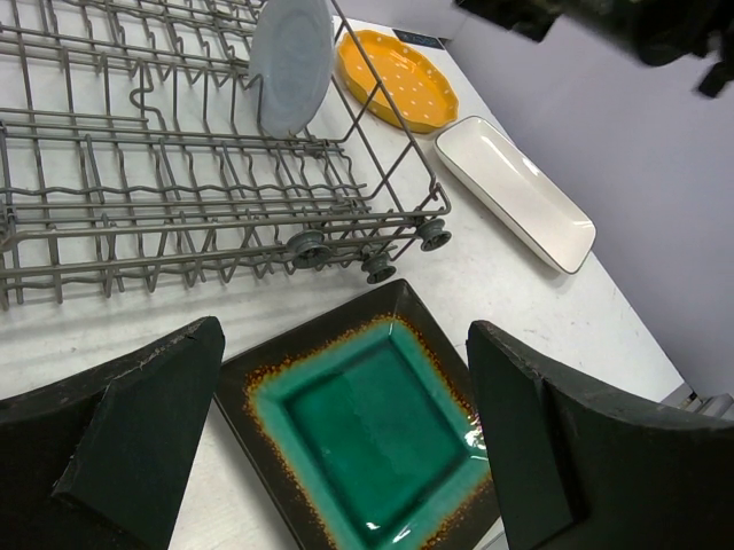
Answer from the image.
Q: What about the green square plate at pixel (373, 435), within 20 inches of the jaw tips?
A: yes
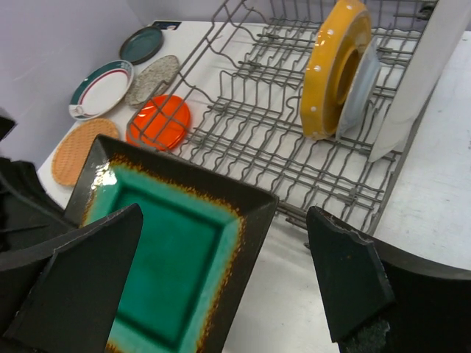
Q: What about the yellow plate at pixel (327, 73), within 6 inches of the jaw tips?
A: no
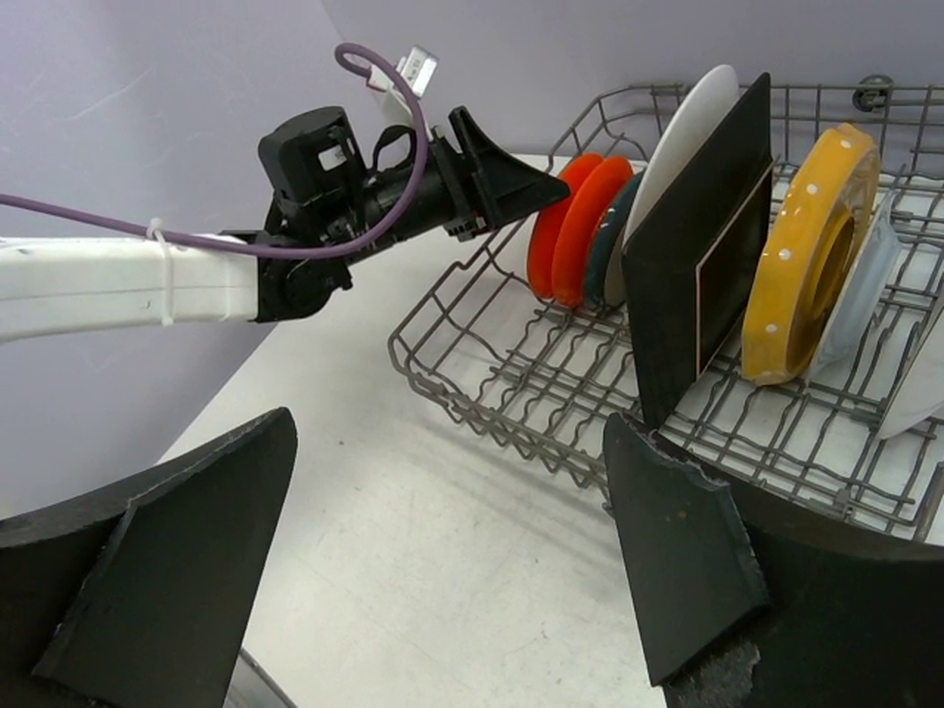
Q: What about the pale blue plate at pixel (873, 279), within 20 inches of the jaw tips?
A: yes
